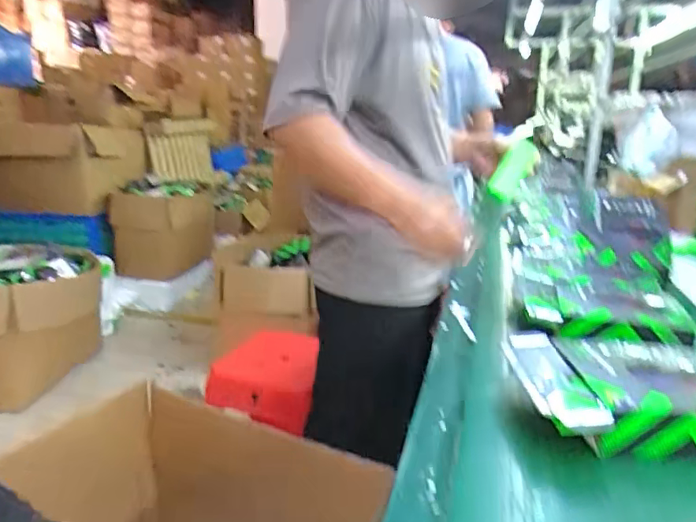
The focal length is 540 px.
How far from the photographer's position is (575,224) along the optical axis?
54.80 inches

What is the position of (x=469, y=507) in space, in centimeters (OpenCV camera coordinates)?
(10.6, 21.5, 46.6)

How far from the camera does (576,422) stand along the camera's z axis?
52.3 cm

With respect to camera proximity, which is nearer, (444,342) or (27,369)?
(444,342)

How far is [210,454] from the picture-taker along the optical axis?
0.972 m

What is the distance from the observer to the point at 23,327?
189.2 cm

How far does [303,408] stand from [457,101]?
1407mm

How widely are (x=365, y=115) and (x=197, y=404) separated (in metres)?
0.595

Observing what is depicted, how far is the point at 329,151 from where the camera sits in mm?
846

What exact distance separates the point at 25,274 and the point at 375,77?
1556 millimetres

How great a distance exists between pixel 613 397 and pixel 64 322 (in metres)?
1.999

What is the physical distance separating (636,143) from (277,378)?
175.7cm

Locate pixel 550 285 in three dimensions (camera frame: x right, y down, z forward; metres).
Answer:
(0.346, 0.042, 0.912)

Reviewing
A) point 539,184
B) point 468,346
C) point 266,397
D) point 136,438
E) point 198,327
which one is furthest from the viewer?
point 198,327

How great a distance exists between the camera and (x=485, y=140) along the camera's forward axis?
3.672ft

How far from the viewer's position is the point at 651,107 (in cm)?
202.1

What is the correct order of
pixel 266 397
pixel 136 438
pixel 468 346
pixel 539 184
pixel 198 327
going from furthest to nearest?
pixel 198 327
pixel 539 184
pixel 266 397
pixel 136 438
pixel 468 346

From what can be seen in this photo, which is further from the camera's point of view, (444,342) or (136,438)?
(136,438)

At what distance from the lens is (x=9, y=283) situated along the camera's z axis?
184.1 cm

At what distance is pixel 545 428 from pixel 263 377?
772 mm

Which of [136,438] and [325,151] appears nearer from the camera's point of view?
[325,151]

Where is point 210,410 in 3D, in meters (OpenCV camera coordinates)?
(-0.245, 0.266, 0.958)

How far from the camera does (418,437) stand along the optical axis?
0.554 meters
